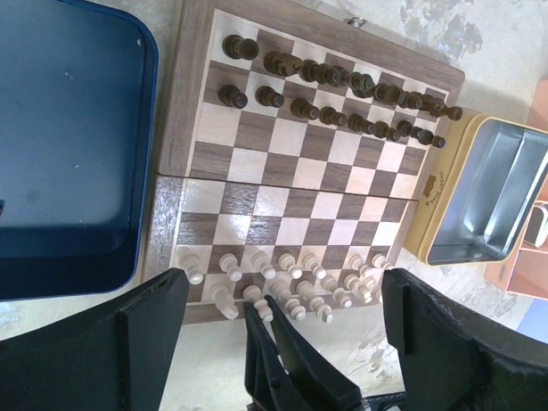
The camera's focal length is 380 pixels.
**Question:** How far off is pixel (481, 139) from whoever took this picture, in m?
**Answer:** Around 0.468 m

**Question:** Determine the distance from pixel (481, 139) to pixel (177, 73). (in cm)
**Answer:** Around 38.6 cm

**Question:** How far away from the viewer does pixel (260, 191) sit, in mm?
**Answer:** Around 335 mm

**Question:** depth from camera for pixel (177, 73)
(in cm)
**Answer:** Around 27.0 cm

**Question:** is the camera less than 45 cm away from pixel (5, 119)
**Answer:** Yep

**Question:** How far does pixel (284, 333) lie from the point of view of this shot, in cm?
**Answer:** Around 33.4 cm

